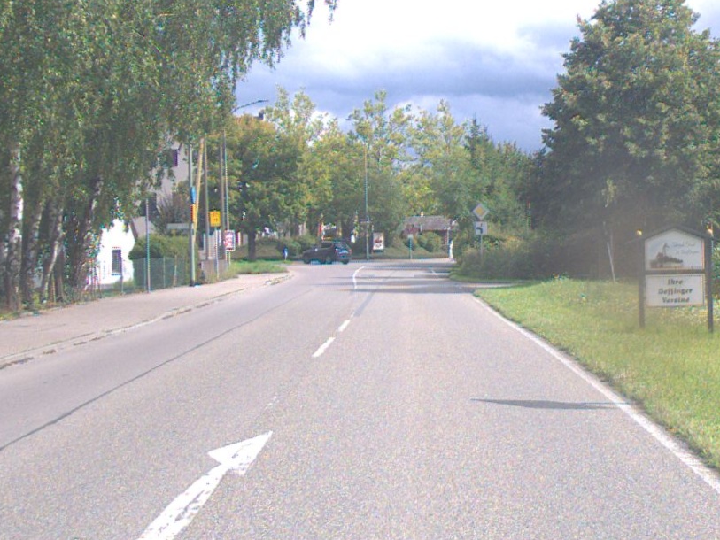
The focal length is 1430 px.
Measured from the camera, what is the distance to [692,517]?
25.4 ft

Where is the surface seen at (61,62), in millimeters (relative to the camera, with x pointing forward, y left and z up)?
(20774, 4239, 2827)

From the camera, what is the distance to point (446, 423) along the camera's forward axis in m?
11.5

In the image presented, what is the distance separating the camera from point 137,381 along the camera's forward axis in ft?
51.8

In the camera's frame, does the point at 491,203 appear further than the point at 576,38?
Yes

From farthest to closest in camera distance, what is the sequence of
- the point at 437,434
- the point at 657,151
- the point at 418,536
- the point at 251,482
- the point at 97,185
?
the point at 657,151 → the point at 97,185 → the point at 437,434 → the point at 251,482 → the point at 418,536

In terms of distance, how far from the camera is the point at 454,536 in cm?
718

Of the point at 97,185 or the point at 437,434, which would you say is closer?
the point at 437,434

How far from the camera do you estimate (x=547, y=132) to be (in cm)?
4854

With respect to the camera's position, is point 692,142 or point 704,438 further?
point 692,142

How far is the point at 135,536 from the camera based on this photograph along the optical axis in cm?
733

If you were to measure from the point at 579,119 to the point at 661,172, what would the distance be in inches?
128

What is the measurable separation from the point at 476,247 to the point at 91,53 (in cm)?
5350

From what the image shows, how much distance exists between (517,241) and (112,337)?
2012 inches

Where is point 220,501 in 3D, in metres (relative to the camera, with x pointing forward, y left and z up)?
(8.28, 0.78, -1.25)

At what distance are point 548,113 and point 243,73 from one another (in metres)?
18.6

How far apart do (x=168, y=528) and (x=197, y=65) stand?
22.5 meters

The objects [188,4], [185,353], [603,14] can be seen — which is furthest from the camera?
[603,14]

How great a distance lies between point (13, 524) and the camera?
7810mm

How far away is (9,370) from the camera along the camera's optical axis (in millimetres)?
17757

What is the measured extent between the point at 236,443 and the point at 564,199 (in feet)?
135

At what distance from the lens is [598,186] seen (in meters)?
47.9

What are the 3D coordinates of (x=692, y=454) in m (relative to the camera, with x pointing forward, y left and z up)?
(9.87, -2.32, -1.23)
